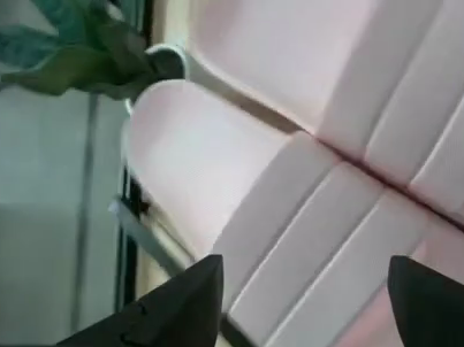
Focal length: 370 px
How far does the arm still need to advance before the fingertips are even with the potted plant? Roughly is fine. Use a full sentence. Projected onto the approach axis, the distance from the fingertips to the potted plant comes to 227 mm.
Check whether the potted plant lies right of the TCP. Write 1 for yes and 0 for no. 0
